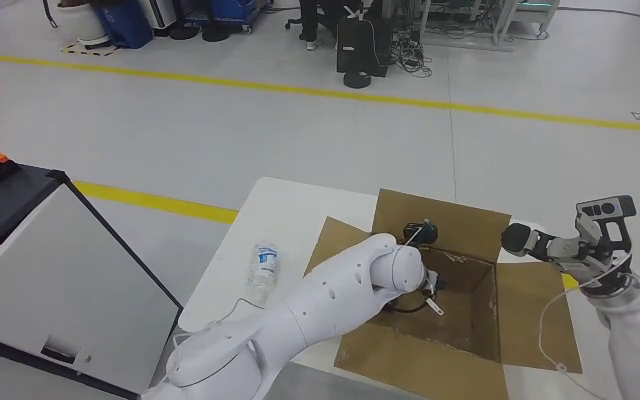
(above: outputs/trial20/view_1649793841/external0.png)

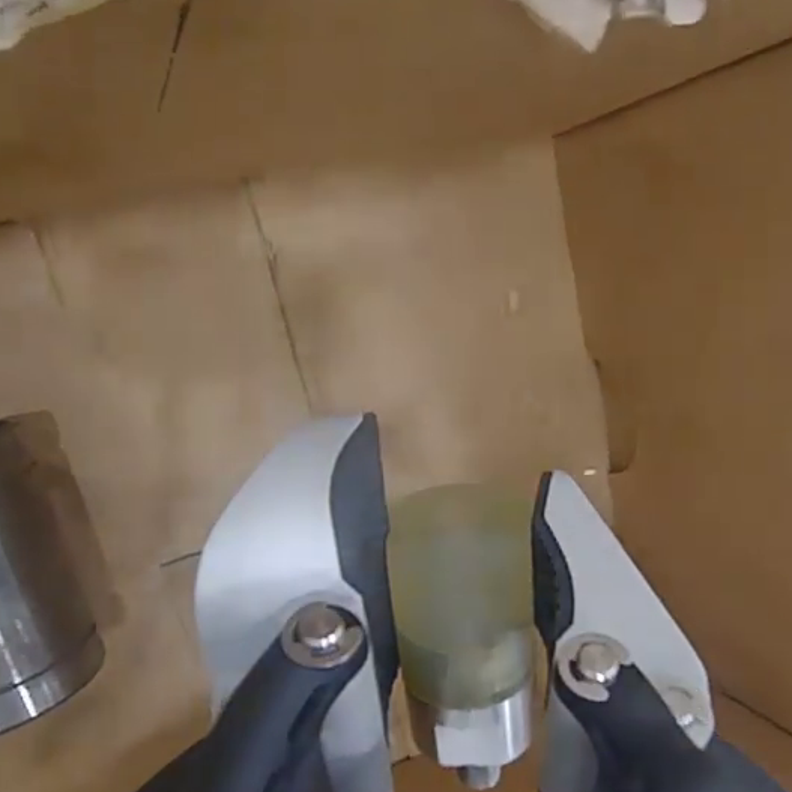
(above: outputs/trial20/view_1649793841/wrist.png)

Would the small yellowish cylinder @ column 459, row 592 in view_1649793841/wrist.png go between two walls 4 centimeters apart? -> Yes
